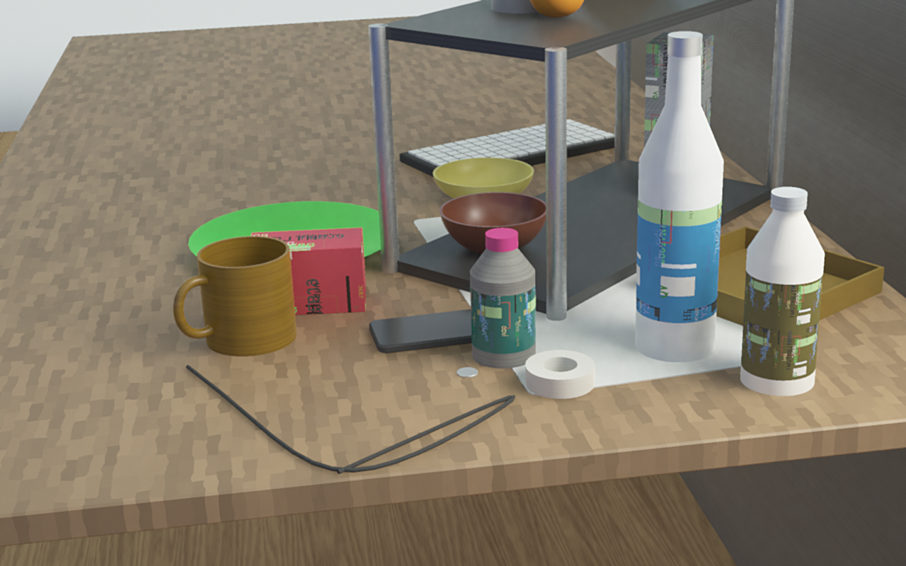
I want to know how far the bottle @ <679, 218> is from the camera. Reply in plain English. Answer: About 1.19 metres.
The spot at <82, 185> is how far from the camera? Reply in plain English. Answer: 1.83 metres, roughly.
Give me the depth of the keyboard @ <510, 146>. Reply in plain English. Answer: Close to 1.89 metres.
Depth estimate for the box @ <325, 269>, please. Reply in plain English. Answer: I'd estimate 1.37 metres.
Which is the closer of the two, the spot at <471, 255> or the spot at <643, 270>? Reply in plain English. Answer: Looks like the spot at <643, 270>.
